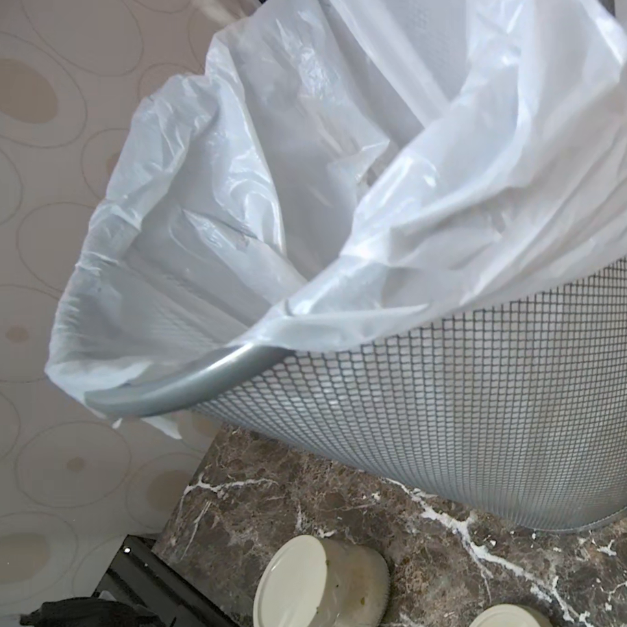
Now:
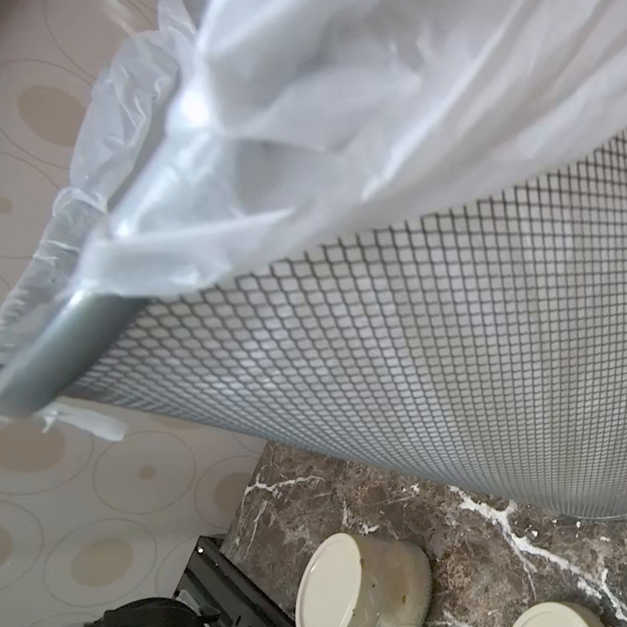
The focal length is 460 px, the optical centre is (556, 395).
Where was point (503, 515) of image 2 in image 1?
[464, 525]
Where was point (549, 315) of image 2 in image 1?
[539, 360]
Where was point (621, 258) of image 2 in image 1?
[597, 324]
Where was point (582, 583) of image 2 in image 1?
[534, 588]
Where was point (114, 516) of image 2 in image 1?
[34, 509]
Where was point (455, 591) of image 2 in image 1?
[412, 594]
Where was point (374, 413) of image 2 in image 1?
[400, 431]
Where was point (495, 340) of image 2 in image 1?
[497, 379]
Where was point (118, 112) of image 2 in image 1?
[157, 139]
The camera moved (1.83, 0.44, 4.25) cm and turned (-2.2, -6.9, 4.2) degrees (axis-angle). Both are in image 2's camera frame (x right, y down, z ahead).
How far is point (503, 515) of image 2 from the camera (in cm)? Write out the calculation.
Match in image 1: (464, 525)
Lens distortion: small, but non-square pixels can throw off triangulation
Depth ≈ 37.2 cm
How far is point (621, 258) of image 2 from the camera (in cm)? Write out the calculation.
Match in image 1: (597, 324)
Lens distortion: small, but non-square pixels can throw off triangulation
Depth ≈ 16.1 cm
